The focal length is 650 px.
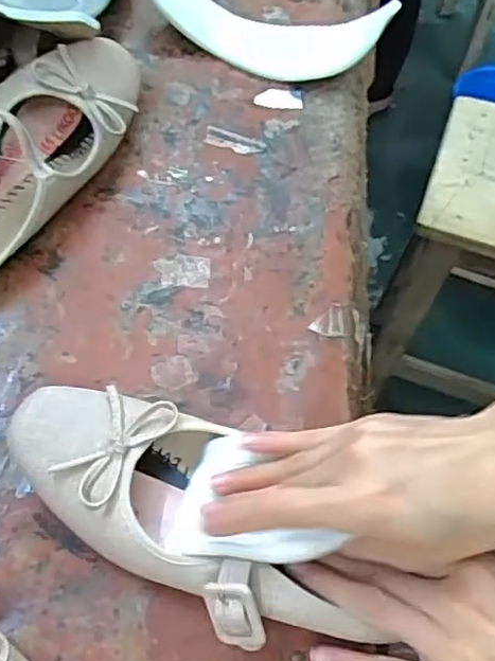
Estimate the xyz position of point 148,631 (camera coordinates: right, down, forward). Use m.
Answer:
(-0.052, 0.159, 0.327)

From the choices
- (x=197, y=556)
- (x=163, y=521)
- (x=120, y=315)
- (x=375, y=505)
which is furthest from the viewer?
(x=120, y=315)

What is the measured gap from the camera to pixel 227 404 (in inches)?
15.90

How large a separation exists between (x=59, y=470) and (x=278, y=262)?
0.221 metres

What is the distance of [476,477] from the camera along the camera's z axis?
289 millimetres

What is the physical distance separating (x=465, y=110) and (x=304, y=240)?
50.8 cm

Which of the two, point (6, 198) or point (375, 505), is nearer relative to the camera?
point (375, 505)

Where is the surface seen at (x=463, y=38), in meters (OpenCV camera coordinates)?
(0.562, -0.762, 1.813)

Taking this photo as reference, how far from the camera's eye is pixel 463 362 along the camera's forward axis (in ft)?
4.199

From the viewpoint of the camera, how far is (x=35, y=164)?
0.427 metres

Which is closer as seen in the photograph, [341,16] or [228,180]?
[228,180]

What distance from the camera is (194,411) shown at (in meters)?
0.399

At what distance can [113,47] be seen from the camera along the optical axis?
1.662 feet

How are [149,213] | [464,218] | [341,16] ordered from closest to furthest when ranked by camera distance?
[149,213] → [341,16] → [464,218]

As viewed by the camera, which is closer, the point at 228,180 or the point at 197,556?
the point at 197,556

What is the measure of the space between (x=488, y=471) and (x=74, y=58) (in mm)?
397

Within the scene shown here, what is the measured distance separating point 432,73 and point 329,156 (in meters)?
1.312

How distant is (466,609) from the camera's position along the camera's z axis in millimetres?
291

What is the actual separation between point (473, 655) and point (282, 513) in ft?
0.339

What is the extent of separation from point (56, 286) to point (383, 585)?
280 millimetres

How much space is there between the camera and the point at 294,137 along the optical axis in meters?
0.536

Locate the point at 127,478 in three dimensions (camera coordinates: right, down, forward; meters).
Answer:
(-0.063, 0.078, 0.334)

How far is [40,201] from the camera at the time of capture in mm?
428
